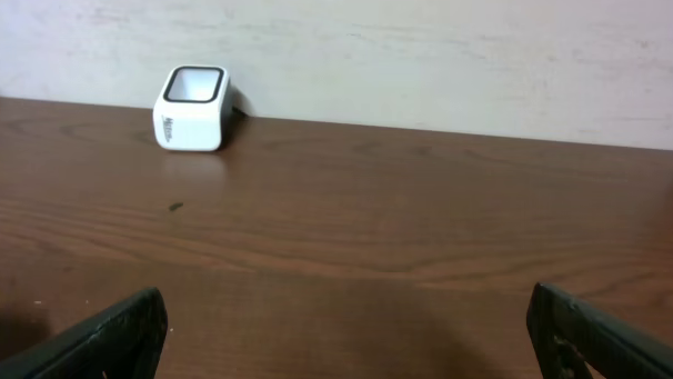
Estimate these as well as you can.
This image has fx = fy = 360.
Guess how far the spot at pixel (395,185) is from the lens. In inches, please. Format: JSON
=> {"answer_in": 17.8}
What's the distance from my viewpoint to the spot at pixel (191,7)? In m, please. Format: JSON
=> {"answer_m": 0.531}
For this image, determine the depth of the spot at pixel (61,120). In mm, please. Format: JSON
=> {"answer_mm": 559}
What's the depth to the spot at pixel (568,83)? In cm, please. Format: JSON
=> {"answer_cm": 54.5}
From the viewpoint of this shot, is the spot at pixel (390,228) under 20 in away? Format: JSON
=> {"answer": true}
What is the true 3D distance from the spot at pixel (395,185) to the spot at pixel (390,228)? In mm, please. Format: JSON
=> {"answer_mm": 87}
